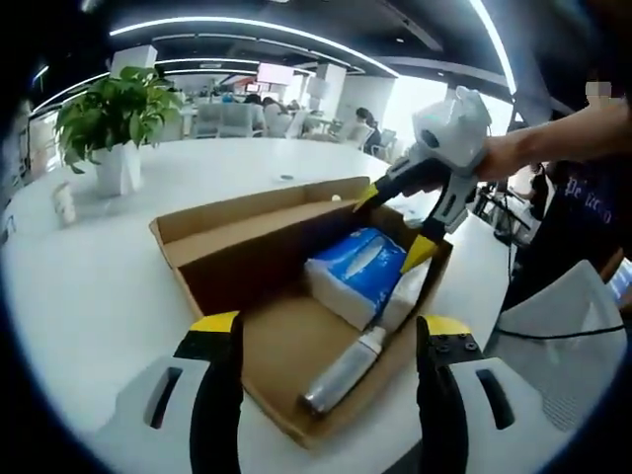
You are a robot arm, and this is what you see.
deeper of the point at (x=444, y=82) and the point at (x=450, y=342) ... point at (x=444, y=82)
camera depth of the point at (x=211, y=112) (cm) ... 210.7
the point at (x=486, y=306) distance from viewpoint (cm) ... 28.0
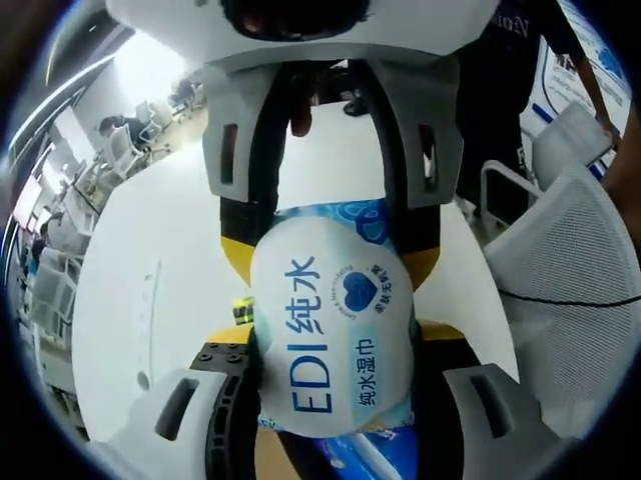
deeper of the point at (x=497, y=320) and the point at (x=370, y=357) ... point at (x=497, y=320)
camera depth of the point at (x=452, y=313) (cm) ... 22.3
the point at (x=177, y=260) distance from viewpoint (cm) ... 31.4
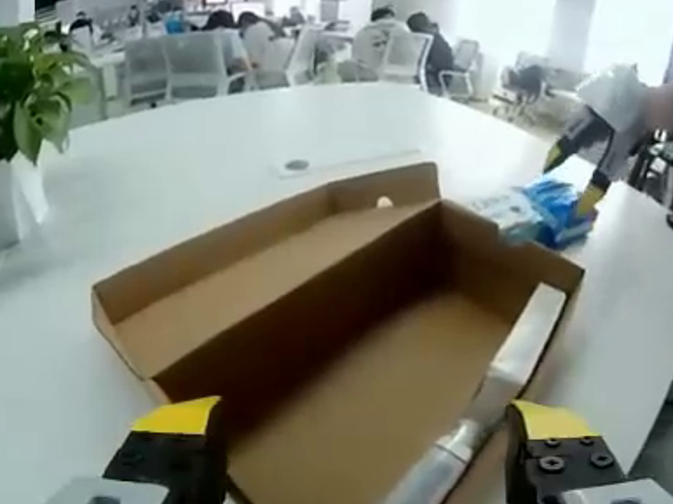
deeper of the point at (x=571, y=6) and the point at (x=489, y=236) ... point at (x=571, y=6)
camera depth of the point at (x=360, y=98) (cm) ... 100.2
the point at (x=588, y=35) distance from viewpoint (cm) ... 324.2
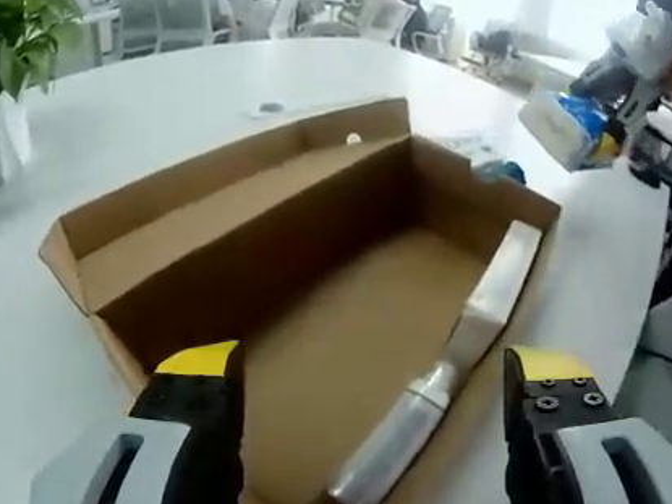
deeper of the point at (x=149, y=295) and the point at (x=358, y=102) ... point at (x=358, y=102)
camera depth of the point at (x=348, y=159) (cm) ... 26.8
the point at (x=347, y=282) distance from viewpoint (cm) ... 27.6
